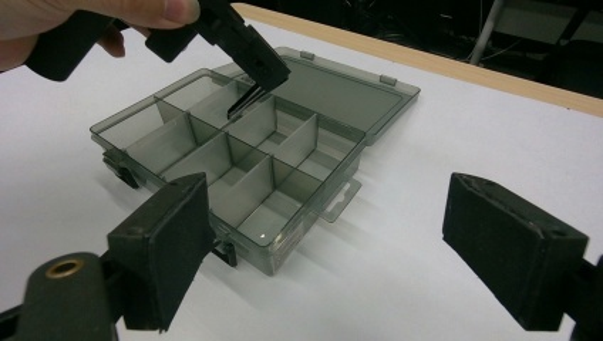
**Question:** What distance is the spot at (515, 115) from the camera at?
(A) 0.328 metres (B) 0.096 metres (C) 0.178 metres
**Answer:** A

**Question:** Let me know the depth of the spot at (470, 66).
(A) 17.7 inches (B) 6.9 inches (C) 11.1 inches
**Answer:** A

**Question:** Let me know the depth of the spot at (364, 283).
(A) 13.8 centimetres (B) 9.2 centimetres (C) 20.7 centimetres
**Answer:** C

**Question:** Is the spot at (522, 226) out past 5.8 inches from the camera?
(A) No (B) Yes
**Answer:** A

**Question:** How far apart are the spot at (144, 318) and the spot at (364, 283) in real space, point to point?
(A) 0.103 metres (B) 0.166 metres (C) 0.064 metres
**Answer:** B

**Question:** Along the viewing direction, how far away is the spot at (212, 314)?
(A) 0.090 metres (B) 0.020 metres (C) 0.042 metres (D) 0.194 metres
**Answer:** D

